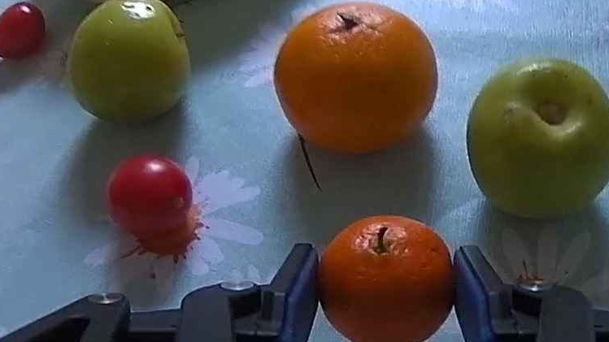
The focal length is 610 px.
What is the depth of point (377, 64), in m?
0.20
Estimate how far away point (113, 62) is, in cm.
22.2
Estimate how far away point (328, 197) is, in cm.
21.8
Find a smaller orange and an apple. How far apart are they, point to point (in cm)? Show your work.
Smaller orange: pixel (384, 270), depth ≈ 12.4 cm
Apple: pixel (543, 127), depth ≈ 17.7 cm
Gap across the image ≈ 5.6 cm
Depth gap = 17.7 − 12.4 = 5.3 cm
Total distance = √(gap across the image² + depth gap²) = √(5.6² + 5.3²) = 7.7 cm
